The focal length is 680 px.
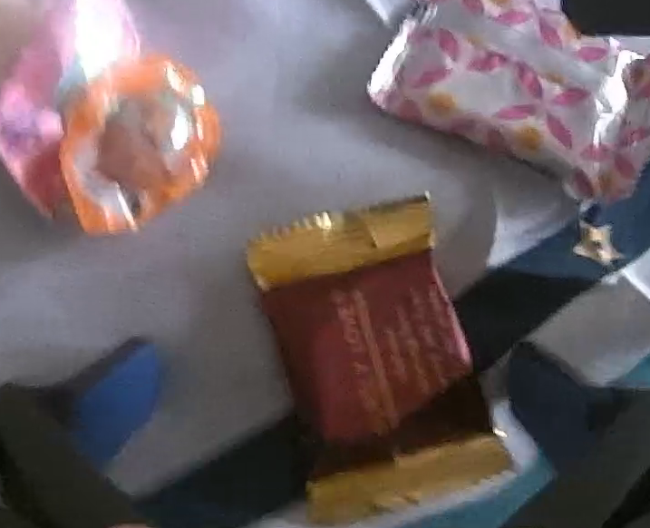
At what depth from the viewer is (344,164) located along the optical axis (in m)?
0.18

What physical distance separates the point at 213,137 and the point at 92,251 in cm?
4.5

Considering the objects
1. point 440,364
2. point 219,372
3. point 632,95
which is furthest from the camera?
point 632,95

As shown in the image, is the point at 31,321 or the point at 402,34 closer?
the point at 31,321

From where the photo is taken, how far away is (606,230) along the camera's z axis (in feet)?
0.59

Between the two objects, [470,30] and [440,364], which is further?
[470,30]

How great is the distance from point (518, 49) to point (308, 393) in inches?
4.68

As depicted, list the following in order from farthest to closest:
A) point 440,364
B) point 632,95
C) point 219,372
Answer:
point 632,95, point 219,372, point 440,364

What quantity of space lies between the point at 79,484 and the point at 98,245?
0.352 feet

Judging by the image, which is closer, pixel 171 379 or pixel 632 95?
pixel 171 379

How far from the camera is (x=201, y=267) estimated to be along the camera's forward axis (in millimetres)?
173

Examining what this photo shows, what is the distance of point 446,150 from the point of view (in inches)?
7.37

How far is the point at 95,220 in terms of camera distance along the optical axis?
15.9cm

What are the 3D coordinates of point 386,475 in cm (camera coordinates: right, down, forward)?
(1.3, 4.5, 13.7)

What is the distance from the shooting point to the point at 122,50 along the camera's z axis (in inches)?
6.96

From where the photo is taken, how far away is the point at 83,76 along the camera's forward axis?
0.532 feet

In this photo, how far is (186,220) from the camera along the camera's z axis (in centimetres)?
17.6

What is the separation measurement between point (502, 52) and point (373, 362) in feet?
0.34

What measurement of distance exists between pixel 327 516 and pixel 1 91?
5.12 inches

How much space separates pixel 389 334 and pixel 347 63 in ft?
0.29

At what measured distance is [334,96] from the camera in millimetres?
191

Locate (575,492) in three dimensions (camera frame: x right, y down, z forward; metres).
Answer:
(0.029, 0.027, 0.072)

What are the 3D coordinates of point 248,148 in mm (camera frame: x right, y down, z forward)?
(-21, -32, 184)
